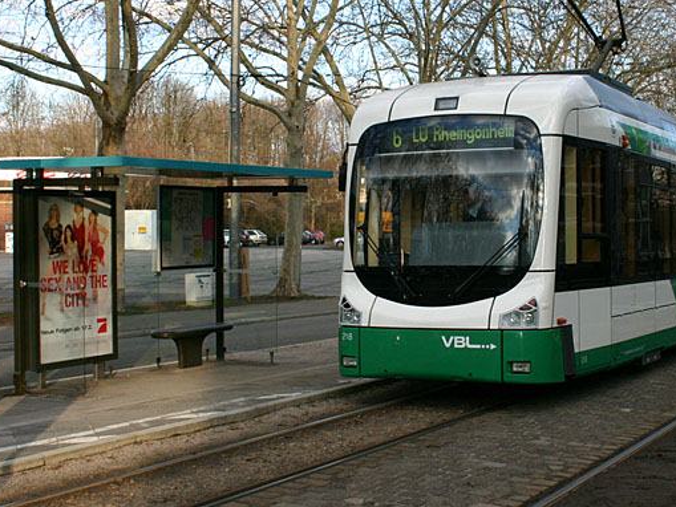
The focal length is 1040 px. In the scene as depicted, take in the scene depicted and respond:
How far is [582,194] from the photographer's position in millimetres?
10504

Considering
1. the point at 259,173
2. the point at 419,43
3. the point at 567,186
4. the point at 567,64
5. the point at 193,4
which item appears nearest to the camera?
the point at 567,186

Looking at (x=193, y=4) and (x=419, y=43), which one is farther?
(x=419, y=43)

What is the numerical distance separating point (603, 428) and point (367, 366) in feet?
8.01

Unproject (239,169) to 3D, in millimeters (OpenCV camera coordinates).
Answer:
(-1168, -1010, 12559)

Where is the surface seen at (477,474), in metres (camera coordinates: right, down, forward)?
(1.04, 1.65, 7.78)

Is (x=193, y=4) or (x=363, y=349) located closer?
(x=363, y=349)

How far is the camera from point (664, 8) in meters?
32.4

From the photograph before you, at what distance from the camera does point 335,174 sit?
12.9 m

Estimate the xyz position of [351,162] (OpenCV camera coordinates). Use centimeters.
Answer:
(14, -96, 1103)

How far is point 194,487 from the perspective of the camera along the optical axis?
7.54 meters

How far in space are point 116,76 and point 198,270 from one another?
8.41 meters

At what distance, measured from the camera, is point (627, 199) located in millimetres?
11578

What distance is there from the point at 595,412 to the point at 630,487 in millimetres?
3172

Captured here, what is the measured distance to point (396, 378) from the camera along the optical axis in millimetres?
12555

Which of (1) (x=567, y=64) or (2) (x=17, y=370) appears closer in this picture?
(2) (x=17, y=370)

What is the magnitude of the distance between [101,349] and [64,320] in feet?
2.18

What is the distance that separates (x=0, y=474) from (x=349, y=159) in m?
4.87

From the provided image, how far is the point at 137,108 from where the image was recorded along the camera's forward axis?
5534 cm

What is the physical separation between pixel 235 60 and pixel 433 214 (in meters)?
14.2

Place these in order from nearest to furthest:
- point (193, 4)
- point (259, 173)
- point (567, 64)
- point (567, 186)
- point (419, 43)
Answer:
point (567, 186) < point (259, 173) < point (193, 4) < point (419, 43) < point (567, 64)

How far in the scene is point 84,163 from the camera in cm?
1055

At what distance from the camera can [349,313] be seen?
35.4 feet
